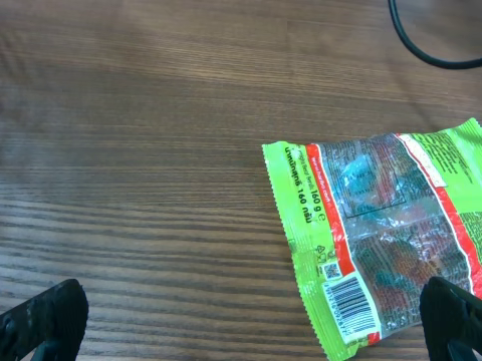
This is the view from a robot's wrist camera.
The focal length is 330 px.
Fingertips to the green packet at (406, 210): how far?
Looks like 153 mm.
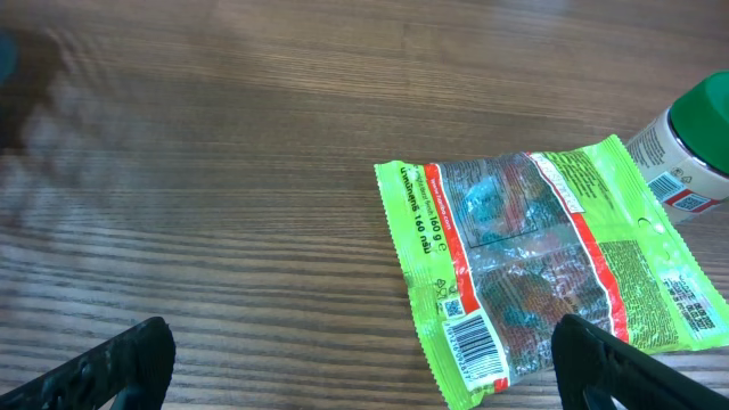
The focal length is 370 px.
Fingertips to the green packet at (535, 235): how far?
Looks like 153 mm.
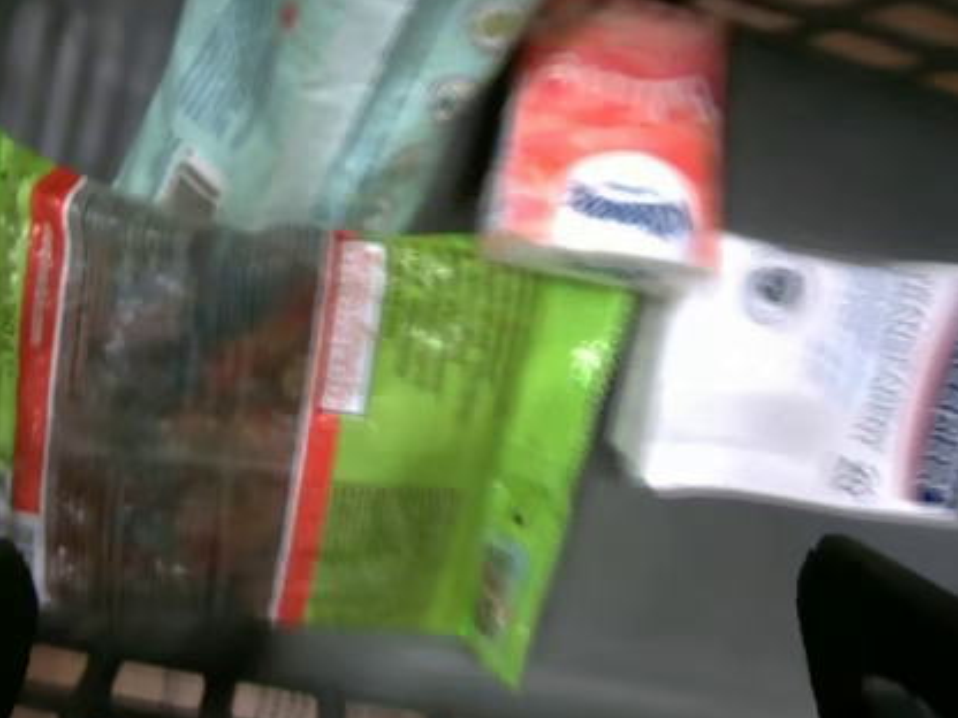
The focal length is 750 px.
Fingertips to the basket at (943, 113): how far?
Looks like 223 mm.
